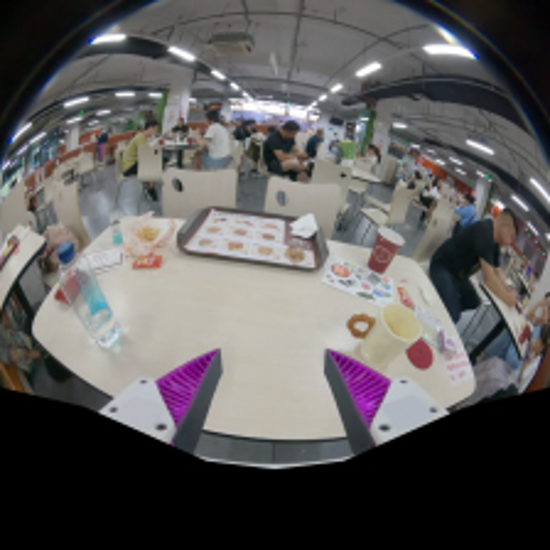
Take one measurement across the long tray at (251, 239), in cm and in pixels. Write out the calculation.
True span ≈ 41.9 cm
Edge pixels: (181, 227), (325, 247)
Span in pixels = √((325 − 181)² + (247 − 227)²) = 145 px
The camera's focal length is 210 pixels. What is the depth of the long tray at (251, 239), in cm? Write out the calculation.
Distance from the camera = focal length × true span / span in pixels = 210 × 41.9 / 145 = 60.7 cm
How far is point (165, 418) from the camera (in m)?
0.062
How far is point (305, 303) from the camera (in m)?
0.468
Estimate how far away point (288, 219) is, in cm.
74.8
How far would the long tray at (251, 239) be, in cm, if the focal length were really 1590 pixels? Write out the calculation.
Distance from the camera = focal length × true span / span in pixels = 1590 × 41.9 / 145 = 459.5 cm
